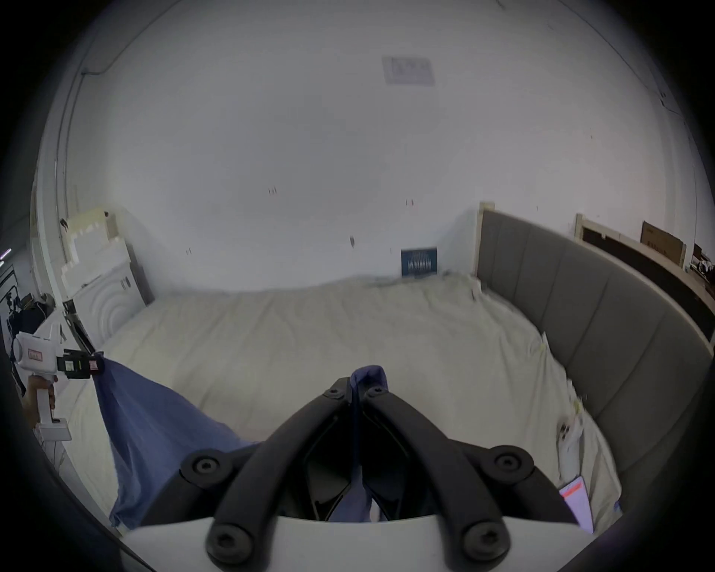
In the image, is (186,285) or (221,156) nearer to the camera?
(221,156)

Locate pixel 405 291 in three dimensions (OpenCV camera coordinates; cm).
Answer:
(19.1, 2.0, 83.3)

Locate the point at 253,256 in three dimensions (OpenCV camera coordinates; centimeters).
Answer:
(-53.8, -15.6, 100.0)

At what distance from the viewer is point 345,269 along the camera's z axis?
1.018m

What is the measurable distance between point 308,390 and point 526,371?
1.729 feet

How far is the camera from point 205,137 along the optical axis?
711mm

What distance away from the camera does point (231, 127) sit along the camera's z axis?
2.312 ft

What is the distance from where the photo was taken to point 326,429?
2.58 inches

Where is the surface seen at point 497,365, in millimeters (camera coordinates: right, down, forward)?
(336, 191, 416)

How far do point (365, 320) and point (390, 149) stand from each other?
2.305ft

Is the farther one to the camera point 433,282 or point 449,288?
point 433,282

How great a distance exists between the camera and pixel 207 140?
721 mm

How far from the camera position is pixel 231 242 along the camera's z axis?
0.969 m

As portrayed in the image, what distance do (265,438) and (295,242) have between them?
0.823 meters

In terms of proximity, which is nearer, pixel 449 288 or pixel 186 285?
pixel 449 288

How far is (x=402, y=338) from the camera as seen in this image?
57.7 cm

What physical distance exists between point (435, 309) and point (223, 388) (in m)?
0.689

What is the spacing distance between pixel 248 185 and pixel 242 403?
90.5 centimetres

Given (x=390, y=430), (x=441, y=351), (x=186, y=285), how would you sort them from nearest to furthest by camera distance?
(x=390, y=430) → (x=441, y=351) → (x=186, y=285)

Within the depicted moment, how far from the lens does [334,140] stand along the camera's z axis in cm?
75.9

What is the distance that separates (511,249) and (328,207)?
0.753 m

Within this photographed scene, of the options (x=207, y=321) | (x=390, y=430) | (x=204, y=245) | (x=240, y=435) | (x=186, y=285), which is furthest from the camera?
(x=186, y=285)

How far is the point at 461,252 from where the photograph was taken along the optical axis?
0.953 meters
